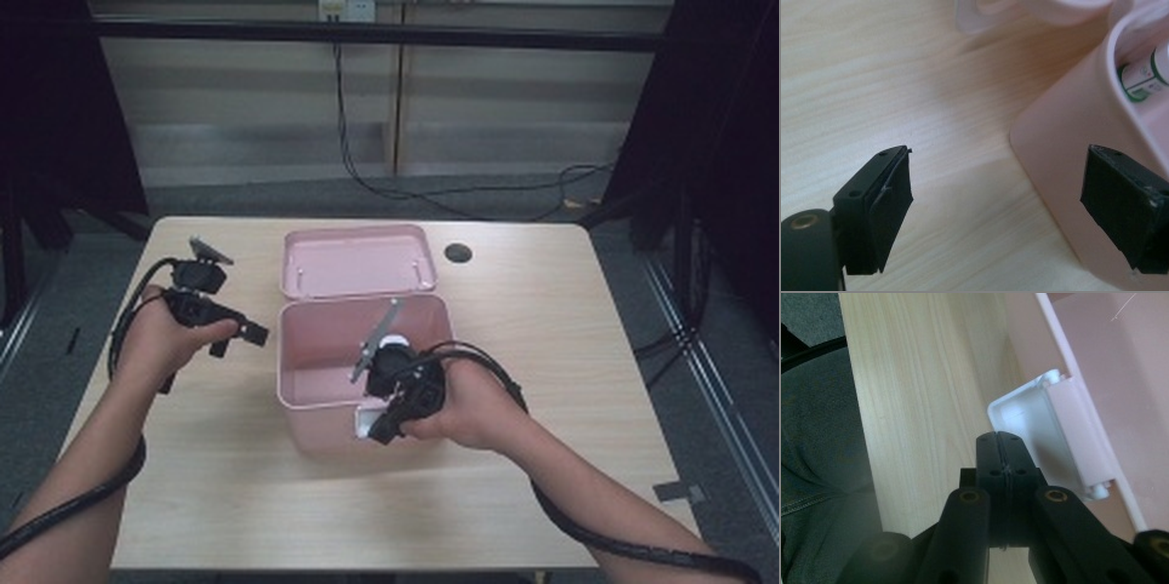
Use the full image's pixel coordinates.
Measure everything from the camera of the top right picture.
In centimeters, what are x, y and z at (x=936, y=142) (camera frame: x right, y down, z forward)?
(-3.0, -0.2, 20.4)

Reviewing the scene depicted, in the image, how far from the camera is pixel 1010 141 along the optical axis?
0.213 meters

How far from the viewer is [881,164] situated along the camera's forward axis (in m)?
0.083

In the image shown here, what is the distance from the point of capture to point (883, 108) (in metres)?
0.199

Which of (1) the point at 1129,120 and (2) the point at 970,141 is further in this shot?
(2) the point at 970,141

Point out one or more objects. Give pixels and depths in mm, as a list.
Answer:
- white-capped bottle (1167, 69): 202 mm

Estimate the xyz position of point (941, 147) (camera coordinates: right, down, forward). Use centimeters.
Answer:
(-2.6, 0.1, 20.4)

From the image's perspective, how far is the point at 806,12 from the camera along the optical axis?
19.9 cm

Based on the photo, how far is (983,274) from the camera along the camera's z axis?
0.195 m

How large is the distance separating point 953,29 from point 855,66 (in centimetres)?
8.7

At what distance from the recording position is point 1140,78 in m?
0.225

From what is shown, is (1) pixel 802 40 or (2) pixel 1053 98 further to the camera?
(1) pixel 802 40

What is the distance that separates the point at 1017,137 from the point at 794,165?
160mm

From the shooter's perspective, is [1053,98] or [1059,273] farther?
[1059,273]

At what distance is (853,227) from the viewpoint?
6.7 centimetres

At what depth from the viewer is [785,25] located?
0.194 metres

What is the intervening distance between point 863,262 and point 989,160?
14.9 centimetres

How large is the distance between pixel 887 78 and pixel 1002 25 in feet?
0.371
